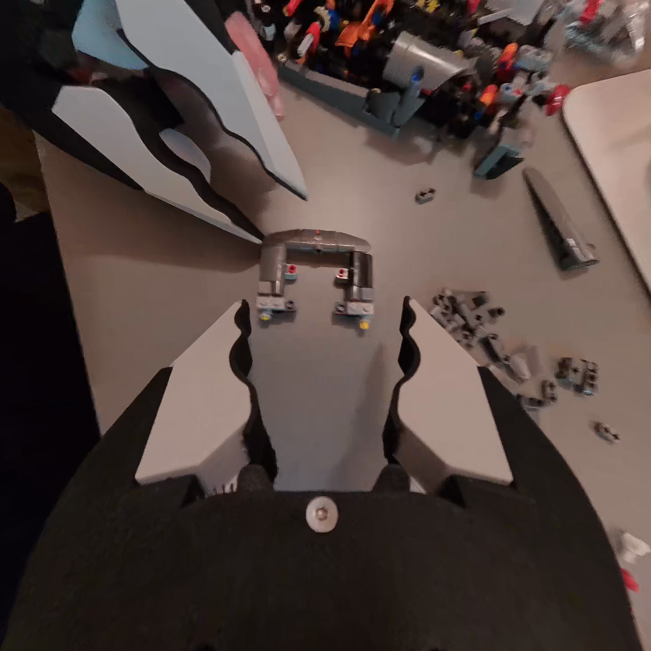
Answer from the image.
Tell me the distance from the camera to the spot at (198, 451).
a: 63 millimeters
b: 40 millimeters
a
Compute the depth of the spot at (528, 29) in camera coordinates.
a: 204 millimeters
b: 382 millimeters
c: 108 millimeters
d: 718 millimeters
a
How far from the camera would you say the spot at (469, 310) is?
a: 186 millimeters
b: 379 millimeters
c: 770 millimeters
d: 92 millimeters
a
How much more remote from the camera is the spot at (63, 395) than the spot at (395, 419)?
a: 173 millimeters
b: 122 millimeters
b
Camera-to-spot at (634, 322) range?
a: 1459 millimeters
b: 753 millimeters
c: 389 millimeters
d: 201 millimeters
d
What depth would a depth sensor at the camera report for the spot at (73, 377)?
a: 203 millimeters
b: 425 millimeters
a
